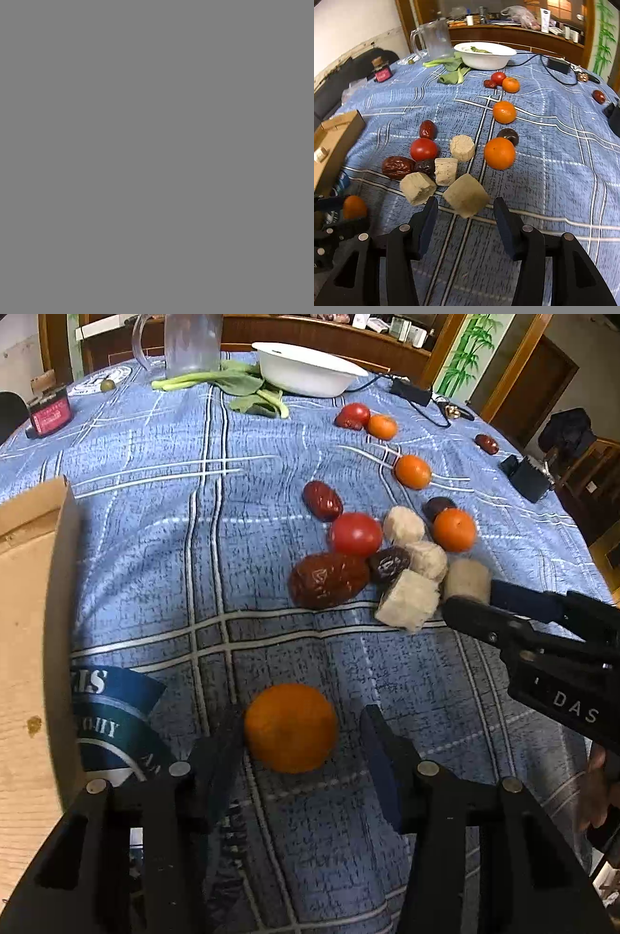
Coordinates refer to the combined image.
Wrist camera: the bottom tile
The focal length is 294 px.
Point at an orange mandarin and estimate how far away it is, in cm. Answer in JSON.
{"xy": [290, 726], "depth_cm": 10.3}
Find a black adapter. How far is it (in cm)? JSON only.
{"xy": [527, 473], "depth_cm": 27.5}
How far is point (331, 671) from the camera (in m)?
0.141
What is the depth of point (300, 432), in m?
0.226
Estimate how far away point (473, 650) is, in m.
0.165
